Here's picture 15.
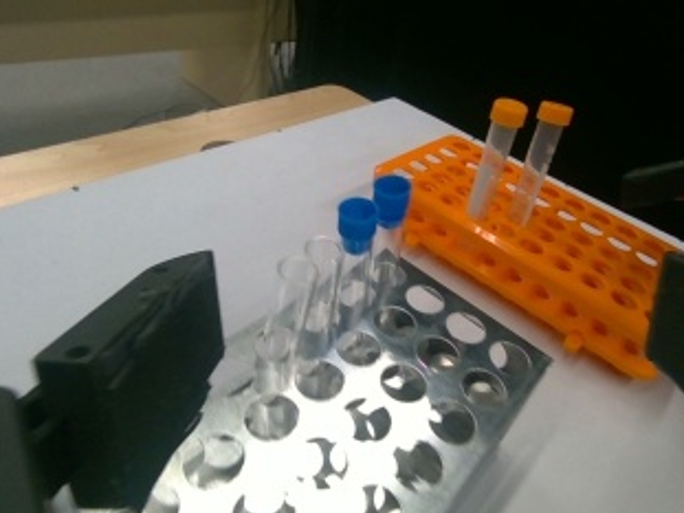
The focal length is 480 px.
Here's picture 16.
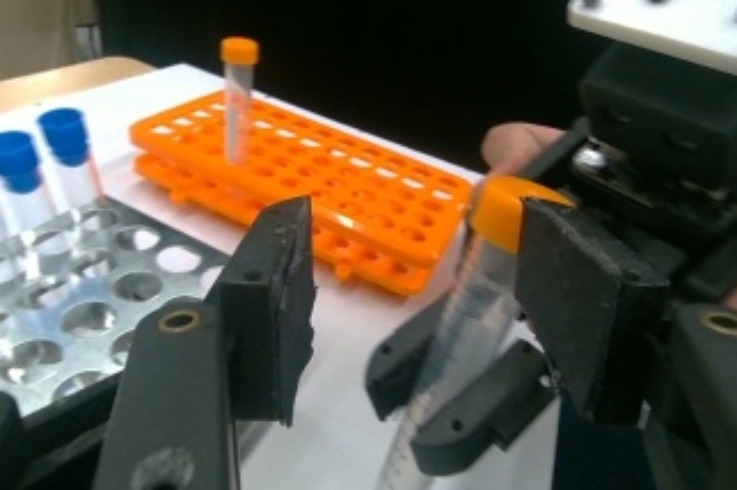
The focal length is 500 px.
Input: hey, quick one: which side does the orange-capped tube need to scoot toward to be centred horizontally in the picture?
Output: right
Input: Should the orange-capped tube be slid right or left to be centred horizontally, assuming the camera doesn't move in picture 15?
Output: left
